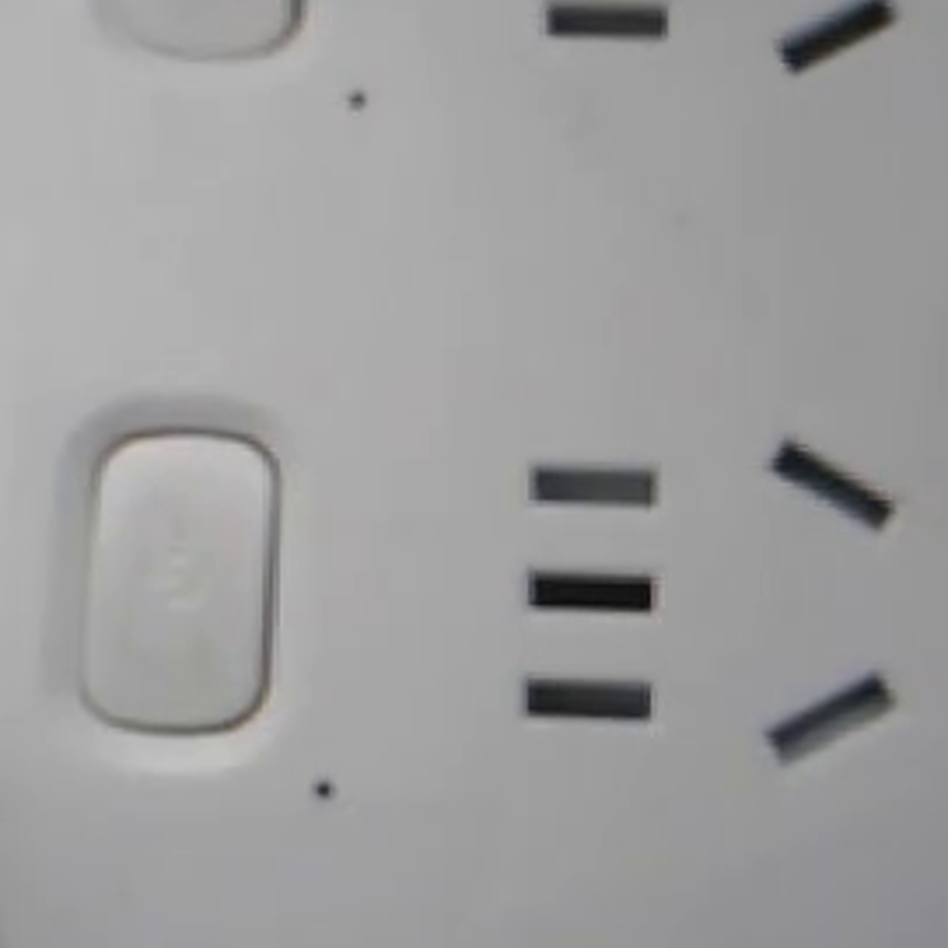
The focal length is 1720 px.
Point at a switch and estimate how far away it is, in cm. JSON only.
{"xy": [187, 501], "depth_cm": 9.9}
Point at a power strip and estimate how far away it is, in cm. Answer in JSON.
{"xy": [505, 704], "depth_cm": 9.6}
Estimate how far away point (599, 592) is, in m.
0.097
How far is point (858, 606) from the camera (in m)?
0.097
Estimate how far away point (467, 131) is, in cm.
10.2
